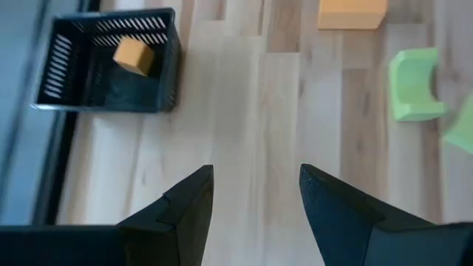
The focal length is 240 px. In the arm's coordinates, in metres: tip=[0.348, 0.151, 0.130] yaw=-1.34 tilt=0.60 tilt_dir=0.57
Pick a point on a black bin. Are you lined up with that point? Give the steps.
Black bin: at (103, 63)
Spot straight below the gripper: (279, 182)
Offset right in the image ≈ -0.221 m
Offset up in the image ≈ 0.155 m
Image right, in the arm's axes = (cos(yaw), sin(yaw)) = (cos(-1.34), sin(-1.34)) = (0.229, -0.973)
Image up, in the arm's axes = (-sin(yaw), cos(yaw)) = (0.973, 0.229)
Move = offset right * image right + offset up * image up = -0.221 * (0.229, -0.973) + 0.155 * (0.973, 0.229) = (0.100, 0.251) m
Target = tip + move = (0.348, 0.151) + (0.100, 0.251) = (0.448, 0.402) m
Length of the move = sqrt(0.100^2 + 0.251^2) = 0.270 m
Lined up (within 0.02 m)? 0.270 >= 0.02, so no
